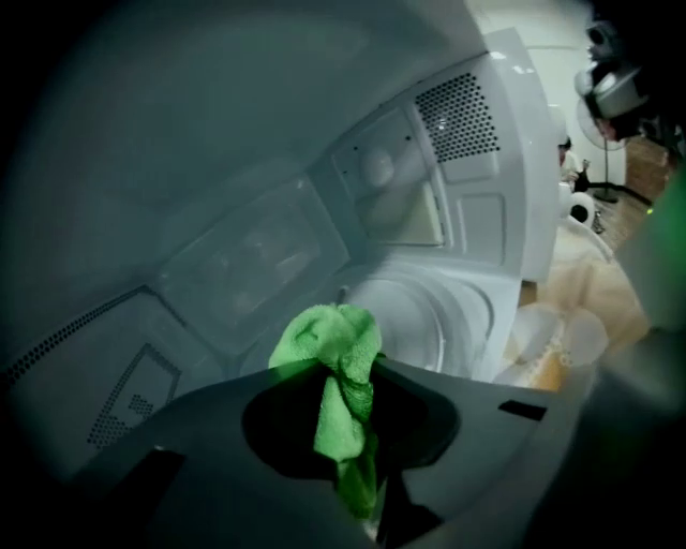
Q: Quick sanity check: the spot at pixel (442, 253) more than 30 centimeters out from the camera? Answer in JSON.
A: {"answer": false}
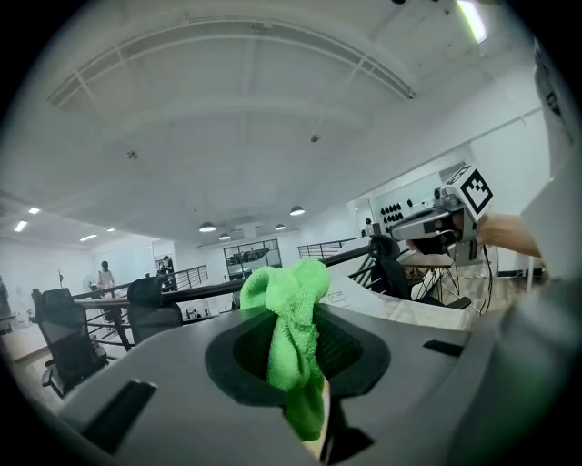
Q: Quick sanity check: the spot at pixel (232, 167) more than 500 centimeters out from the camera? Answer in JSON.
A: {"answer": false}
